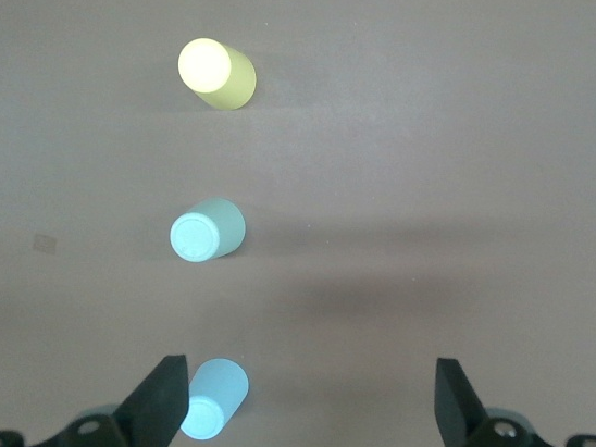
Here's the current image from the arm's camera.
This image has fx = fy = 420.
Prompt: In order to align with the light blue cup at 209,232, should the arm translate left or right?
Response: With the gripper as reference, the light blue cup at 209,232 sits to the left.

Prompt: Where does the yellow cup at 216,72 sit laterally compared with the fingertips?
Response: The left/right displacement of the yellow cup at 216,72 relative to the tool tip is 121 mm to the left.

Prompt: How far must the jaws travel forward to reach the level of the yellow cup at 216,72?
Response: The forward offset of the yellow cup at 216,72 from the gripper's fingertips along the gripper's pointing direction is 304 mm.

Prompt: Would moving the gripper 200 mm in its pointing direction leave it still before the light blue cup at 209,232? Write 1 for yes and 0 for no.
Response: 1

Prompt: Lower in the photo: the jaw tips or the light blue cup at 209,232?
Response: The jaw tips are lower in the photo.

